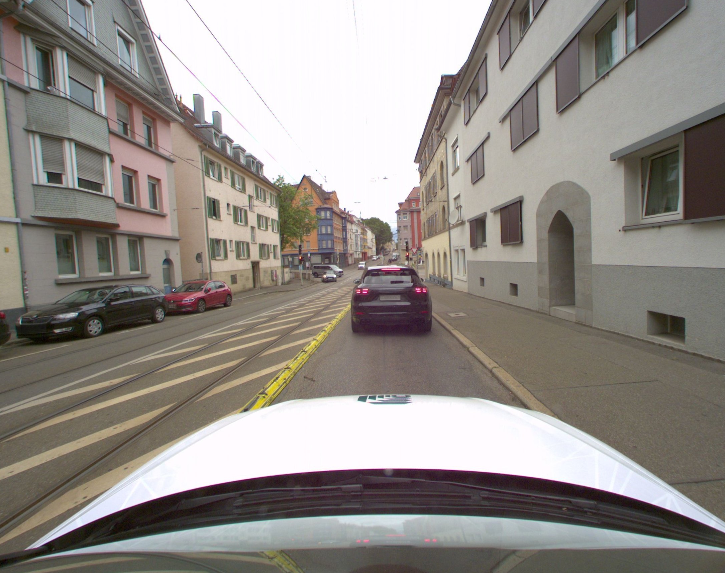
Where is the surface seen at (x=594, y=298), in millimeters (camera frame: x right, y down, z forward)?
(4715, 239, 6338)

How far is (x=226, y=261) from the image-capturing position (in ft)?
84.5

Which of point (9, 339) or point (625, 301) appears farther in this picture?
point (9, 339)

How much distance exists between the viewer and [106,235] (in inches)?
591

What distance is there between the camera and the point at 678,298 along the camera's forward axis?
177 inches

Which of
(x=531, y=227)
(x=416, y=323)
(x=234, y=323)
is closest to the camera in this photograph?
(x=416, y=323)

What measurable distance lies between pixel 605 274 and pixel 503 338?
89.8 inches

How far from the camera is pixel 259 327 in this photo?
960 centimetres

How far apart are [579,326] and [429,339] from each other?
314cm

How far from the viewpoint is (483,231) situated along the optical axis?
1437cm

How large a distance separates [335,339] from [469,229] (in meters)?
10.6

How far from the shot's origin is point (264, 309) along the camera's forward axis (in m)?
14.6

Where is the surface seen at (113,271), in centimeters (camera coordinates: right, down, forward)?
(-1131, -69, 1542)

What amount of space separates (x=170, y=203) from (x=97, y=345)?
13.3m

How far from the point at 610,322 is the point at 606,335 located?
372mm

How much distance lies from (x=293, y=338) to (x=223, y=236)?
20.4 m

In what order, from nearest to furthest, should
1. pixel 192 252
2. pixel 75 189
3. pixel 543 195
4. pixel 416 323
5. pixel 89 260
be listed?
pixel 416 323, pixel 543 195, pixel 75 189, pixel 89 260, pixel 192 252

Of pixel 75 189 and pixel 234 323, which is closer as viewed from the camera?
pixel 234 323

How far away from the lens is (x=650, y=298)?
500cm

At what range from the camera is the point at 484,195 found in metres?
12.9

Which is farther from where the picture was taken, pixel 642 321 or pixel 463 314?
pixel 463 314

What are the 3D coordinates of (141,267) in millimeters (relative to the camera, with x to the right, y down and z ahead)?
(-11176, -1010, 17091)

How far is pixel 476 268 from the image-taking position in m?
14.6
